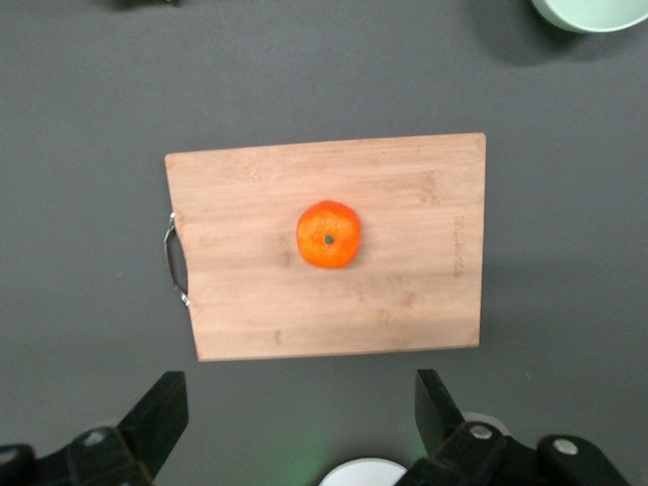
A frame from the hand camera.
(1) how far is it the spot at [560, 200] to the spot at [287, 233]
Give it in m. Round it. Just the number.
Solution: 0.30
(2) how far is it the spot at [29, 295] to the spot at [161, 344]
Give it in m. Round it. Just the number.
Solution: 0.16
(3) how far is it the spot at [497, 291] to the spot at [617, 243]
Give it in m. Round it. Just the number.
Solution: 0.14
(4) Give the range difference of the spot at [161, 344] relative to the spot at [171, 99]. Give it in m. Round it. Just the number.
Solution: 0.07
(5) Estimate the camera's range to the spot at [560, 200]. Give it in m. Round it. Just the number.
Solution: 0.43
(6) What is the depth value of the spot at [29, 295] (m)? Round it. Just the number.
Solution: 0.46
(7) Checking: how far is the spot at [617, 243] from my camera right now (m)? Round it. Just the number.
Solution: 0.44
